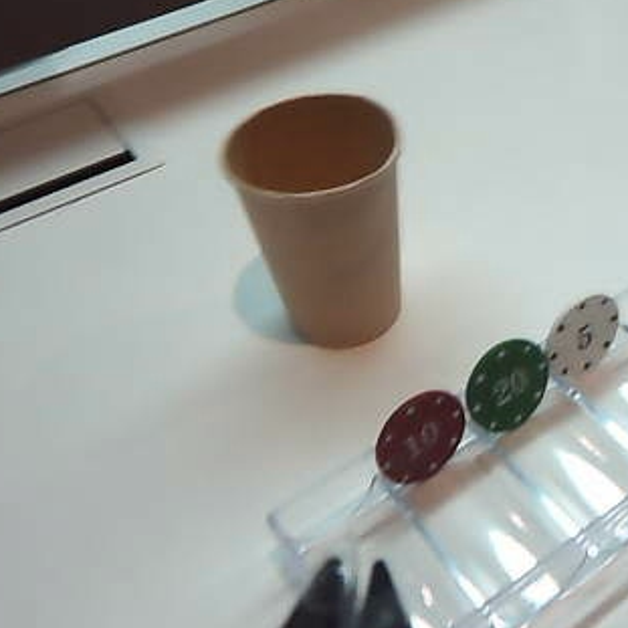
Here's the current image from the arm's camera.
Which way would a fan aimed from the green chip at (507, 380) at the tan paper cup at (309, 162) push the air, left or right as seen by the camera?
left

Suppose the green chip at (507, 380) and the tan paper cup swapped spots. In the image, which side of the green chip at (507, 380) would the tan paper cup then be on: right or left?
right

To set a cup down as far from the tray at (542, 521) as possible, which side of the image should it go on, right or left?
left

